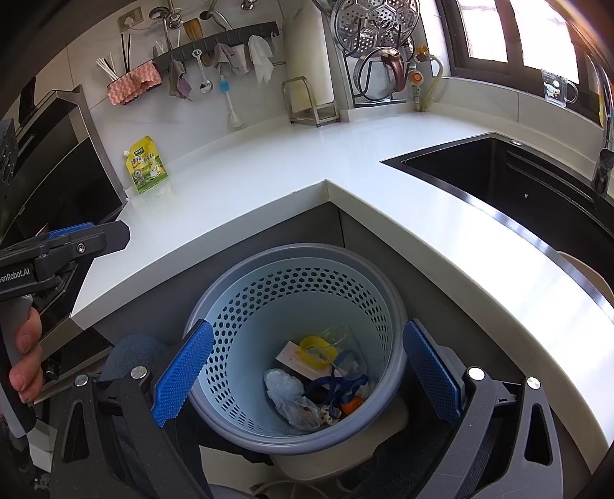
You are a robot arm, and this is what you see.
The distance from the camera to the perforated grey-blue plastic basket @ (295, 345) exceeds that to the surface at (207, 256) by 13.3 cm.
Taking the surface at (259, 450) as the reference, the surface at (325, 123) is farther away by 47.0 cm.
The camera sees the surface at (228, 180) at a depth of 42.0 cm.
